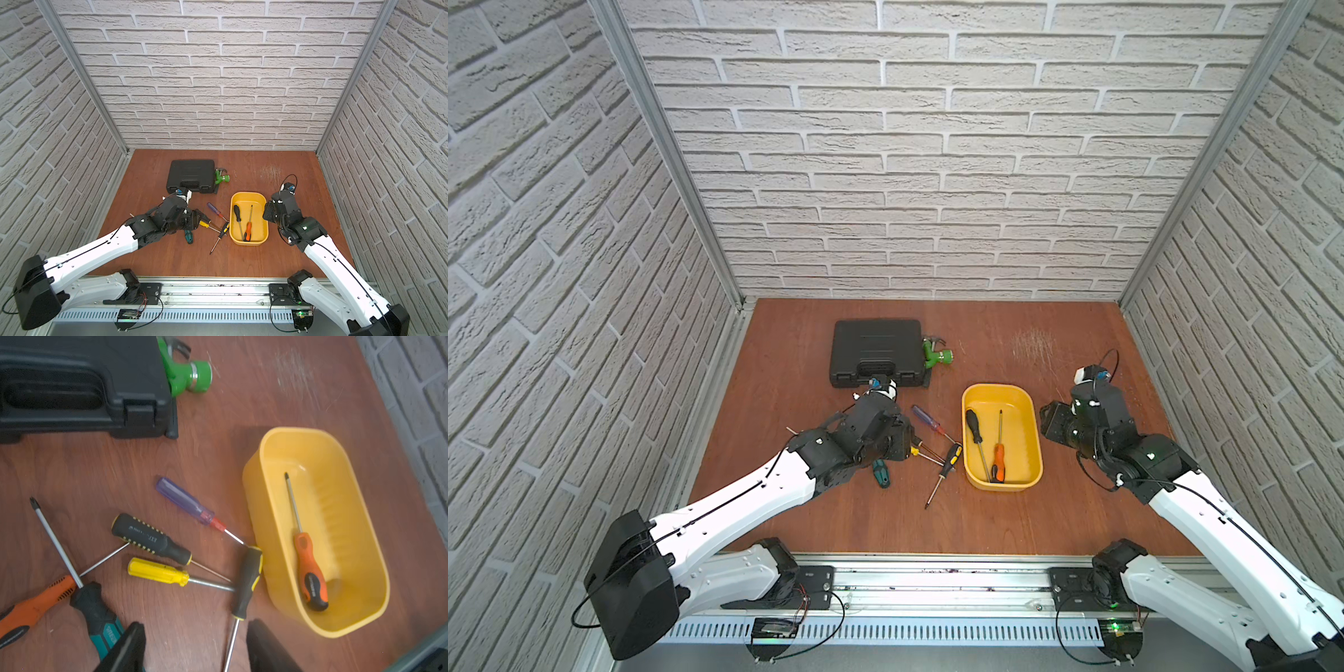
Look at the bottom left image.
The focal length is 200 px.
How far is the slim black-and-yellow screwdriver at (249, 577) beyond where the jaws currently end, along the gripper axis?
119 mm
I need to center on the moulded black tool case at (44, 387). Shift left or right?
left
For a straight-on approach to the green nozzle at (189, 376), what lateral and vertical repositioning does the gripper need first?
13 mm left, 128 mm up
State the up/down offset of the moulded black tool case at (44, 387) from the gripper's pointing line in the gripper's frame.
107 mm up
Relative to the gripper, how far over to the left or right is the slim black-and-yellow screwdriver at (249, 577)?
63 mm right
